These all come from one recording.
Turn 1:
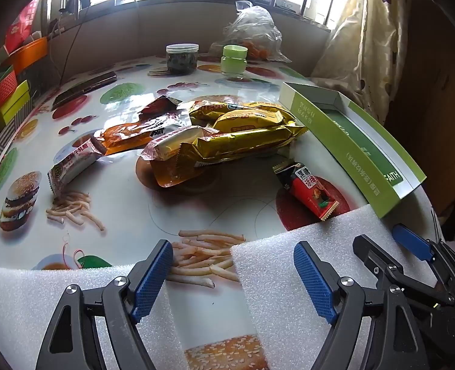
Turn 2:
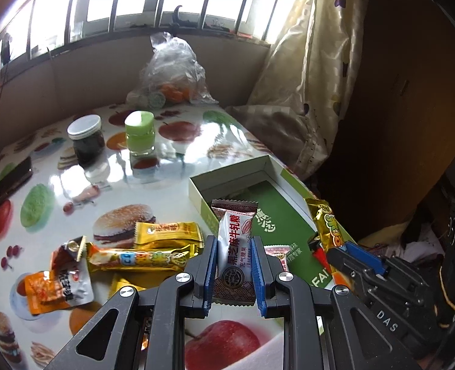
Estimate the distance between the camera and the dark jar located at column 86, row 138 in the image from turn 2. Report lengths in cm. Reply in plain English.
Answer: Maybe 25.0 cm.
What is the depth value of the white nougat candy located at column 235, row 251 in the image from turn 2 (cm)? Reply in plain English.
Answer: 10.8 cm.
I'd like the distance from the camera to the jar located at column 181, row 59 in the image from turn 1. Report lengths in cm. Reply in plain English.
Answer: It's about 31.6 cm away.
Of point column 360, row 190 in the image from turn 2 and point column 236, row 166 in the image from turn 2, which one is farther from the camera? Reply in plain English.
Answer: Point column 360, row 190 in the image from turn 2 is further.
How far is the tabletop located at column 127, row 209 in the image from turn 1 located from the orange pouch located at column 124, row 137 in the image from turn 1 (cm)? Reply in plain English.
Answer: I get 8.9 cm.
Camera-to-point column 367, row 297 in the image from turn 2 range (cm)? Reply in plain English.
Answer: 8.5 cm.
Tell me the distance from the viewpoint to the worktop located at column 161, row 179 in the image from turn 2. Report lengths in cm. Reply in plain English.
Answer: Depth: 27.4 cm.
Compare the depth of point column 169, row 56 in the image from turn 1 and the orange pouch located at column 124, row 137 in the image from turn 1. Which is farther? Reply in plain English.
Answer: Point column 169, row 56 in the image from turn 1, by depth.
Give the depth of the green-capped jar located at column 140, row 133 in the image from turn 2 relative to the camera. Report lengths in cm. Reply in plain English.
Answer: Roughly 27.2 cm.
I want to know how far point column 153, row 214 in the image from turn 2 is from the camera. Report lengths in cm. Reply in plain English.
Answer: Around 23.0 cm.
